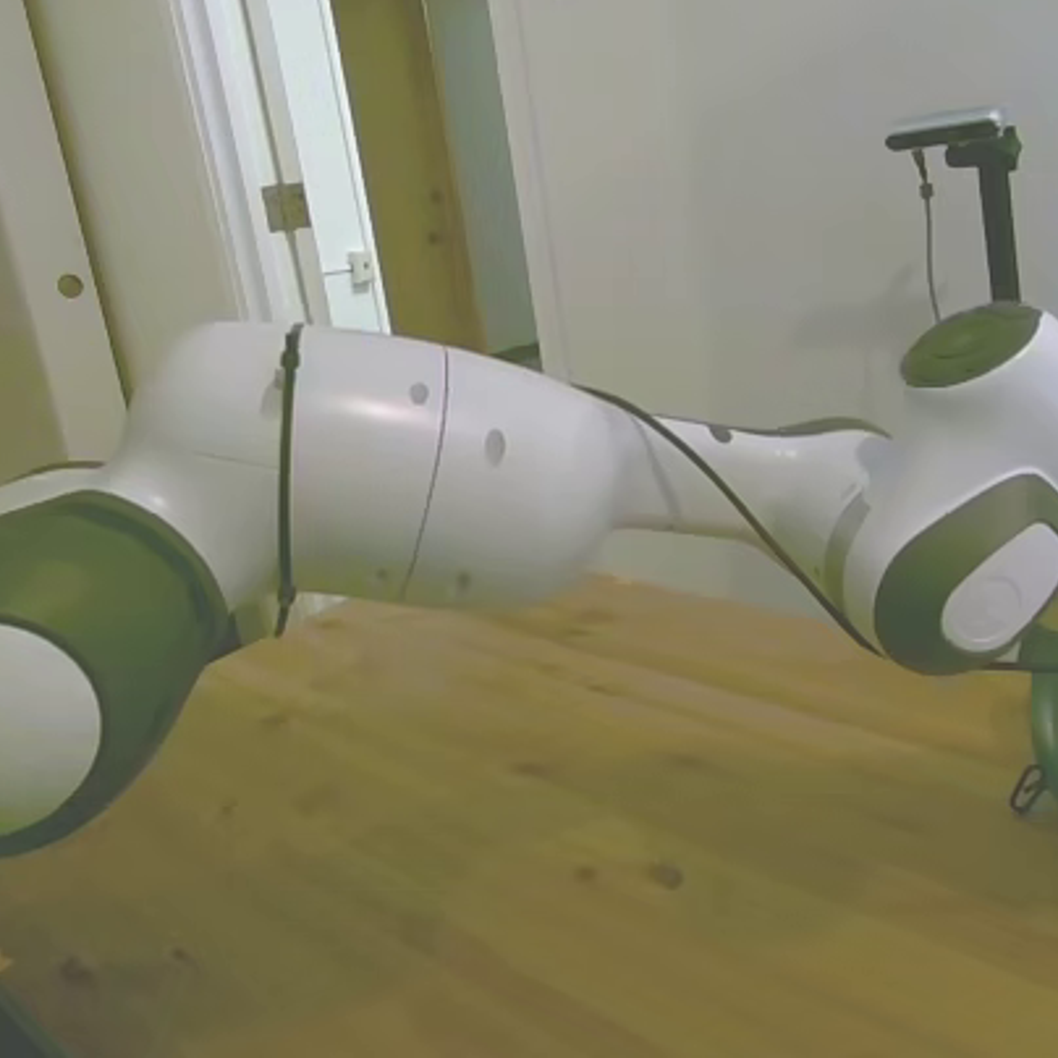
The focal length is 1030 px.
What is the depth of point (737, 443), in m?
0.559
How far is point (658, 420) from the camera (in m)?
0.541
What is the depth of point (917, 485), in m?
0.474
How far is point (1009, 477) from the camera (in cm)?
46.7
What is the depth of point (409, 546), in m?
0.403
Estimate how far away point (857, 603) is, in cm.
48.3
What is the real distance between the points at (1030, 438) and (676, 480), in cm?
17.5
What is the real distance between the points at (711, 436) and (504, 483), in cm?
18.6
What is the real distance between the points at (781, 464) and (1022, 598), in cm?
14.8
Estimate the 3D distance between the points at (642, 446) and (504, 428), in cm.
13.9
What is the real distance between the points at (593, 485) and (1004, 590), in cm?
19.8
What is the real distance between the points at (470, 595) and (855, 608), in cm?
18.9
